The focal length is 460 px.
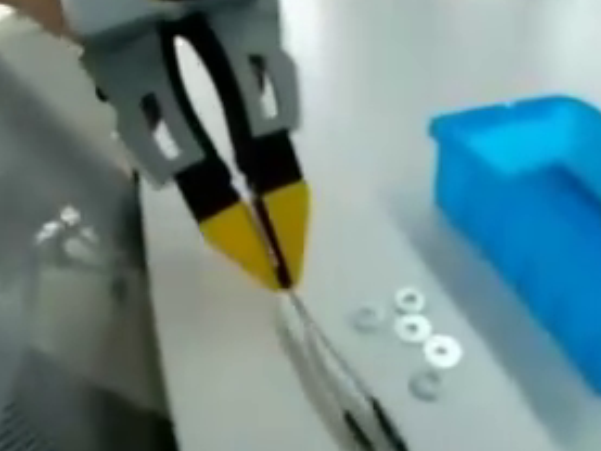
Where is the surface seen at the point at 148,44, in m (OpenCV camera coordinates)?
(-0.060, -0.071, 0.163)

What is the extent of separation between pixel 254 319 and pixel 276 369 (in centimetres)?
3.1

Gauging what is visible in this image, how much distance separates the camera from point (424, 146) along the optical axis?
0.32m

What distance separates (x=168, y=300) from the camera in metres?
0.23

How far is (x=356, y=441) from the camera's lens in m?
0.17

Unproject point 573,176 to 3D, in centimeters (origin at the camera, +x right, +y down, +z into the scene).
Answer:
(18.4, -3.6, 27.1)

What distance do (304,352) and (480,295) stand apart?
90mm

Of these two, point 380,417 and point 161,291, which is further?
point 161,291

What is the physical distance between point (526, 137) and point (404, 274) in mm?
127

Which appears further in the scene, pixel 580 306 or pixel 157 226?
pixel 157 226

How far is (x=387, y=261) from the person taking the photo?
0.24 m

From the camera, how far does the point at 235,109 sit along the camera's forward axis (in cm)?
18.6

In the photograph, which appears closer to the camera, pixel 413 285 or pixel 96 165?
pixel 413 285

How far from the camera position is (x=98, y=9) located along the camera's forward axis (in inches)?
4.92

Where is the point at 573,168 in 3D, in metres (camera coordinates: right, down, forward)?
(0.183, -0.042, 0.270)

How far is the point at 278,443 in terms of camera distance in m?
0.17

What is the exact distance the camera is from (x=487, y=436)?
0.516 feet

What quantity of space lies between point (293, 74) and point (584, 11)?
759mm

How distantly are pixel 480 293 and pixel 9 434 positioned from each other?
0.767 ft

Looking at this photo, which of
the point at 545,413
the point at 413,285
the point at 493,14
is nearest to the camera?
the point at 545,413

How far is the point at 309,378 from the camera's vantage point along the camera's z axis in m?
0.19

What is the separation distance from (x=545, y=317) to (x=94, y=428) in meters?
0.22

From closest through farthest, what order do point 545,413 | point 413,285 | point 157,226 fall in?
point 545,413 → point 413,285 → point 157,226
